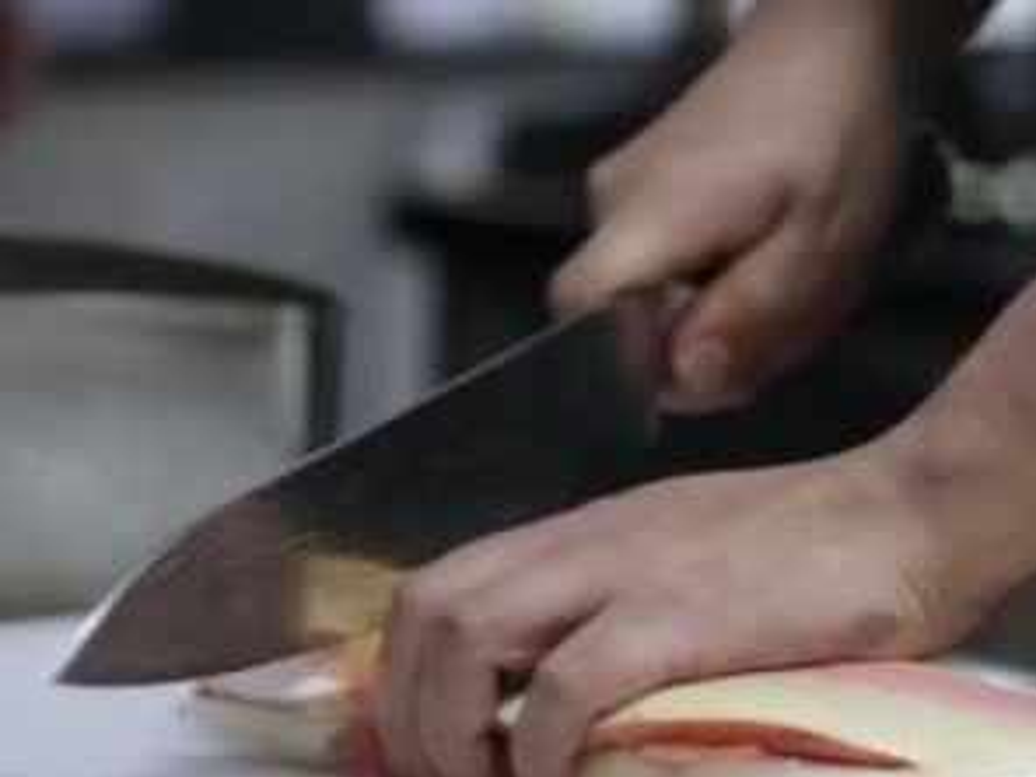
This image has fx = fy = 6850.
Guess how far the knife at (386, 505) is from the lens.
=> Roughly 2.03 metres from the viewpoint.
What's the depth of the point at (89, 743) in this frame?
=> About 2.01 metres from the camera.
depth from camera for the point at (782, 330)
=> It's 2.22 metres away.
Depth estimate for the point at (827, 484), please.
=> That's 1.93 metres.
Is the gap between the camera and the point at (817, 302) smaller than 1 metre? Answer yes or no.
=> No
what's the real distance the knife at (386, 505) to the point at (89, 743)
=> Looks like 0.11 metres.
